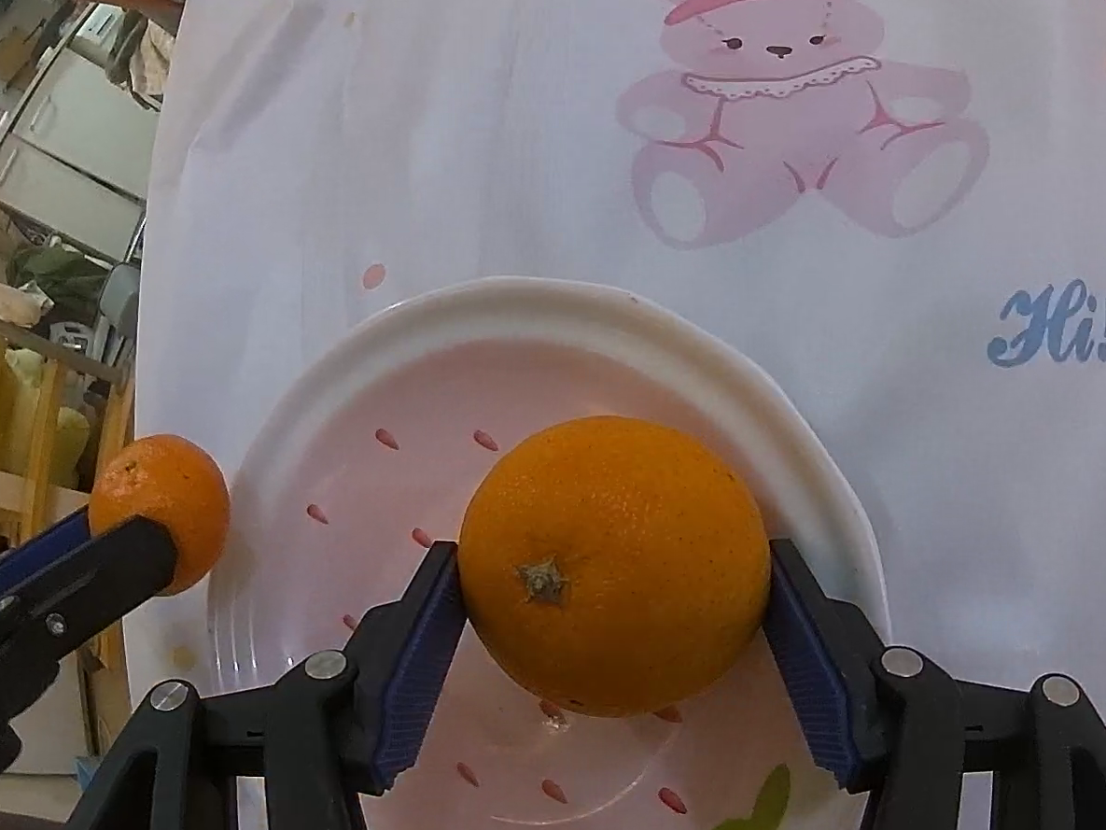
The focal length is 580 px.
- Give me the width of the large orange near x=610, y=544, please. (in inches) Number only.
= 2.2
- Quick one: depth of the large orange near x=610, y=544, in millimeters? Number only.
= 89
